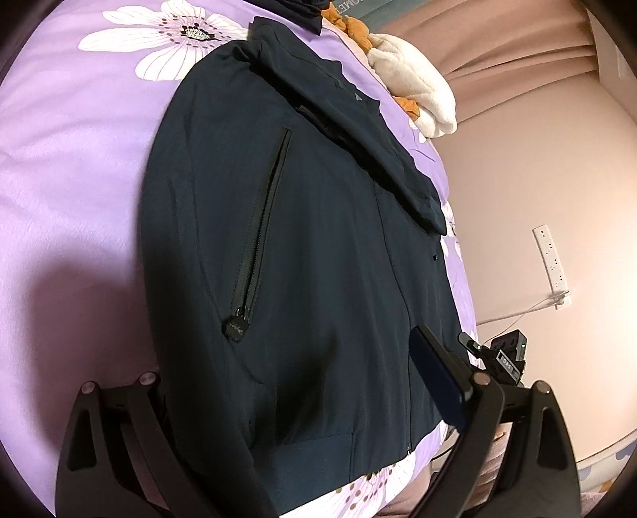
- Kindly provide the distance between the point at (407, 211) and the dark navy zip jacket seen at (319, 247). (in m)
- 0.267 metres
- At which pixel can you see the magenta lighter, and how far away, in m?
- I can't tell, because I don't see any magenta lighter.
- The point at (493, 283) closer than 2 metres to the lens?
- Yep
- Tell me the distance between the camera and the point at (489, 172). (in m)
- 1.119 metres
